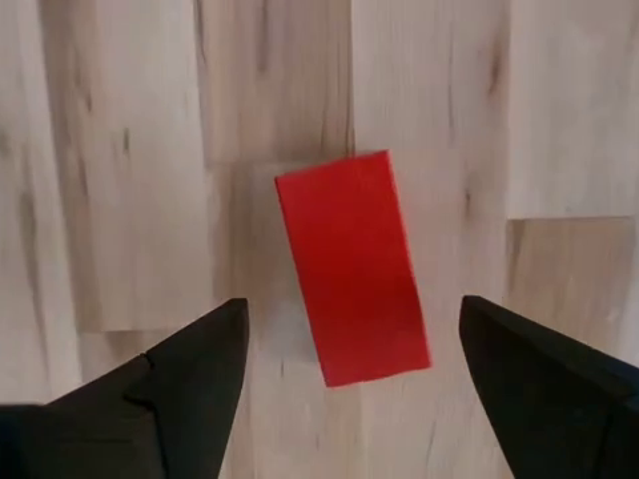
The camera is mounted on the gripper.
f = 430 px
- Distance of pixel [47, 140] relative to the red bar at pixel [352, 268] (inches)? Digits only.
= 3.7
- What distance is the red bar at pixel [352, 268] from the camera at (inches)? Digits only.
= 4.4
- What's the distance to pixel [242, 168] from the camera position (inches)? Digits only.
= 4.9
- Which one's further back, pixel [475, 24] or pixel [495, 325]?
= pixel [475, 24]
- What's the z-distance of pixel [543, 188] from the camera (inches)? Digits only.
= 4.9
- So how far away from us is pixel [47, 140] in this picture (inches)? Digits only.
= 4.9
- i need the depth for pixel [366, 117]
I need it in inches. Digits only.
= 4.8
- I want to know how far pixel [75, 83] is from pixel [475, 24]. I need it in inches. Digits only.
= 4.5
